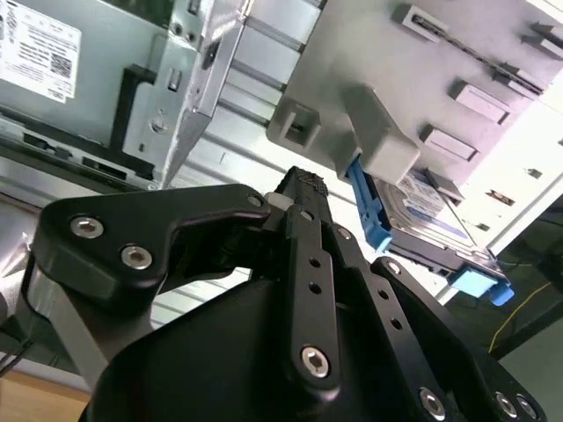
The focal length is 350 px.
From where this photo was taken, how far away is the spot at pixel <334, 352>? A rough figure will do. Looking through the camera, the spot at pixel <334, 352> is about 3 inches away.
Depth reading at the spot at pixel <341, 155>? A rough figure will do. The range from the camera to the spot at pixel <341, 155> is 14 inches.
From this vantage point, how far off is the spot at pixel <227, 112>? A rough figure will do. Seen from the camera, the spot at pixel <227, 112> lies at a depth of 14 inches.
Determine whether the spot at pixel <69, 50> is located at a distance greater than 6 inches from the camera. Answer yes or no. Yes.
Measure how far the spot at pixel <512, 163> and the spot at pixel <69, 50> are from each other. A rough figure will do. The direct distance between the spot at pixel <512, 163> and the spot at pixel <69, 50> works out to 16 inches.
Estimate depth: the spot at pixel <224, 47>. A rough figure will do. The z-distance from the camera to the spot at pixel <224, 47> is 12 inches.
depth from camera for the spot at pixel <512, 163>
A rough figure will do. The camera sees the spot at pixel <512, 163> at a depth of 15 inches.
